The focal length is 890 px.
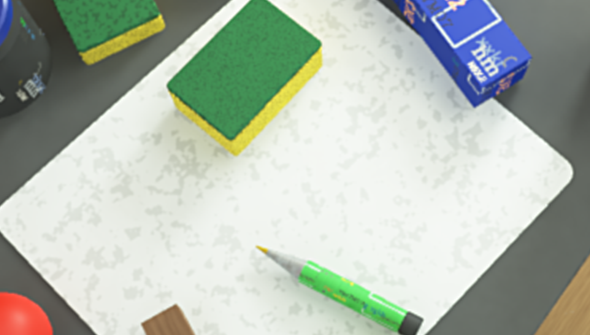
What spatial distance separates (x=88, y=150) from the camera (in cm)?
68.9

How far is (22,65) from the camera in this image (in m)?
0.660

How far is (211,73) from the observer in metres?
0.661

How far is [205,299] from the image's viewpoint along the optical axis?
64.6 centimetres

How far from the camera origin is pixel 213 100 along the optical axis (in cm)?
65.4

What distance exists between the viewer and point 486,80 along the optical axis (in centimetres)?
64.9

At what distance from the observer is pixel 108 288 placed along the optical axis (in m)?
0.652
